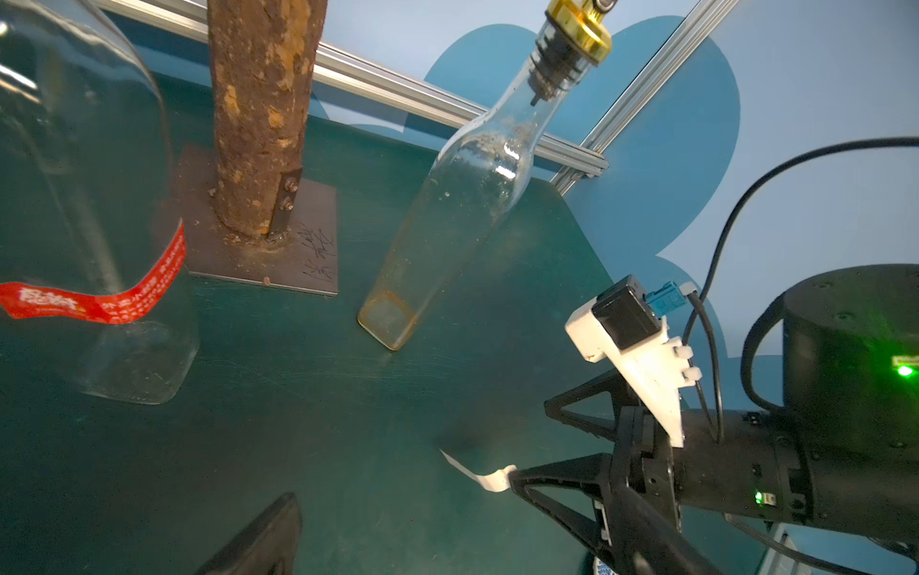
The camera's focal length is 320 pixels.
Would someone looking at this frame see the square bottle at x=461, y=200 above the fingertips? yes
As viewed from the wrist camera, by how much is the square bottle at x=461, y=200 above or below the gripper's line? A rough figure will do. 6 centimeters up
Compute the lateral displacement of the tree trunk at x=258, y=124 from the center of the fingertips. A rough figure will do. 13 centimeters to the left
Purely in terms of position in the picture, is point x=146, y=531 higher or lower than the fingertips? lower
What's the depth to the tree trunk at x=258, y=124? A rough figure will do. 21 centimeters
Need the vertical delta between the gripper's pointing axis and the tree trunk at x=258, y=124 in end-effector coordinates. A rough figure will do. 10 centimeters up
